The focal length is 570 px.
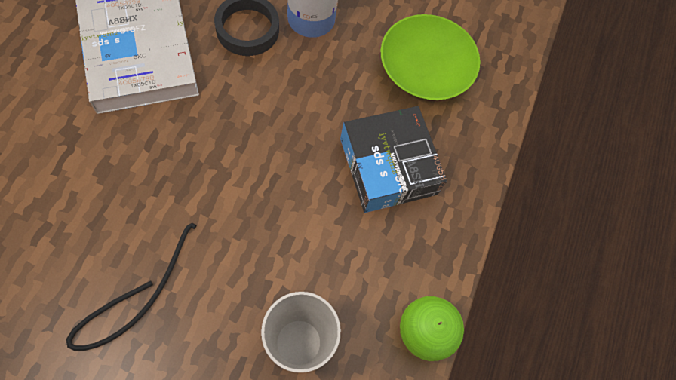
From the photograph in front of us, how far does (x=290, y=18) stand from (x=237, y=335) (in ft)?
1.576

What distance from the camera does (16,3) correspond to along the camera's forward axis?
865mm

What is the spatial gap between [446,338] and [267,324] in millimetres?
212

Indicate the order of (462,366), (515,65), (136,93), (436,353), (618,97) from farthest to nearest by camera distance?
(618,97) → (462,366) → (515,65) → (136,93) → (436,353)

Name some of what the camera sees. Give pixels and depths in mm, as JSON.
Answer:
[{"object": "box", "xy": [391, 158], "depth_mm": 767}, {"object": "cup", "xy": [300, 332], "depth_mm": 720}]

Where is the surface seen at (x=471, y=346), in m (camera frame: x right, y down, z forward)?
(0.382, 0.450, 1.628)

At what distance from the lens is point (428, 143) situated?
78.0 centimetres

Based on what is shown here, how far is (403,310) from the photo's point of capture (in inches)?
29.38

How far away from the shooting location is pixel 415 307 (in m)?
0.691

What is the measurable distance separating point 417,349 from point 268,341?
17.9 centimetres

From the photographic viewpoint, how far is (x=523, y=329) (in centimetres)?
166.0

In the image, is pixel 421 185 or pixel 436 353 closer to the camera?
pixel 436 353

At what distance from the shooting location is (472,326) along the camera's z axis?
5.414ft

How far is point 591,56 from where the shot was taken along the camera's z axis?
80.58 inches

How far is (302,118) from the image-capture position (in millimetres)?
837

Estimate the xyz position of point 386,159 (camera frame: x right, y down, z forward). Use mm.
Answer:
(66, -41, 765)

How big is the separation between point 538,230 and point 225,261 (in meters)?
1.291

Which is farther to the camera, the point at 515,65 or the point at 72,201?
the point at 515,65
